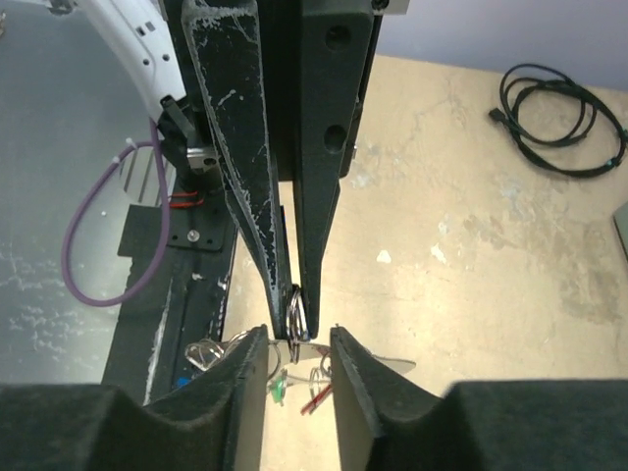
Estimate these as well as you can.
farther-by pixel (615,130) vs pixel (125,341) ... 22.0 cm.
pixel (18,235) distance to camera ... 46.9 cm.
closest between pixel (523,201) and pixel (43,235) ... Pixel (43,235).
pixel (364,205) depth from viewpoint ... 55.0 cm.
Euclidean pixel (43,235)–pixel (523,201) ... 60.3 cm.
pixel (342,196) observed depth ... 55.0 cm.
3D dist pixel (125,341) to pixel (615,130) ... 74.7 cm.
